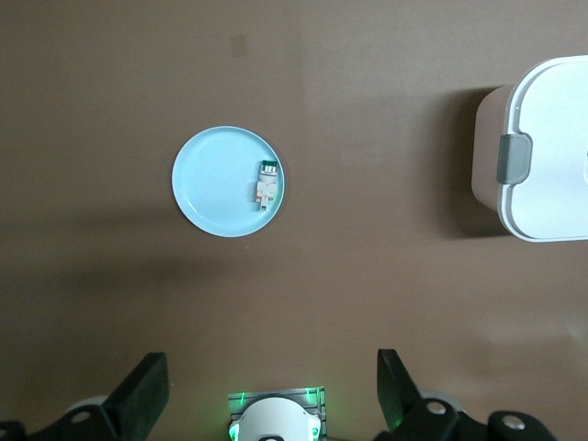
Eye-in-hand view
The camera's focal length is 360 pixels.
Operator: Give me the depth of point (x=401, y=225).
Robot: About 63.5 centimetres.
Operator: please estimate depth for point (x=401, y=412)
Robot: About 11.5 centimetres.
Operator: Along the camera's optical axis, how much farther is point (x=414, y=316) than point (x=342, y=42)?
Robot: About 13.1 centimetres.
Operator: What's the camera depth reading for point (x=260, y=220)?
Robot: About 61.1 centimetres.
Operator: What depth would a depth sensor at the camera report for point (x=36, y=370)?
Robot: About 68.6 centimetres.
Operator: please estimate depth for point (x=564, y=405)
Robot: About 75.2 centimetres.
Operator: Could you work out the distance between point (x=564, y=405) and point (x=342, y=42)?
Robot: About 85.8 centimetres.
